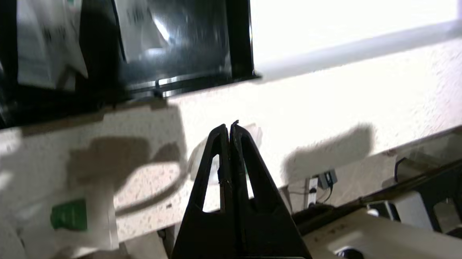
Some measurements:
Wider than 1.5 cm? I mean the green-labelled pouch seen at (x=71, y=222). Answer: yes
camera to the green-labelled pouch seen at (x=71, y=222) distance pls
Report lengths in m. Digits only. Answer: 0.223
